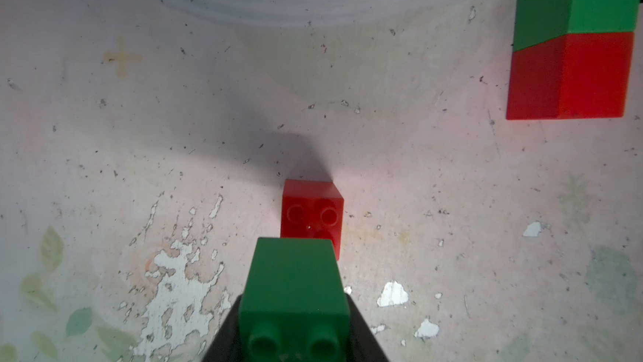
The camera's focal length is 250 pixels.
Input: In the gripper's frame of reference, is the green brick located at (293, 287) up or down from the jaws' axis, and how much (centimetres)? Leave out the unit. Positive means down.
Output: -2.0
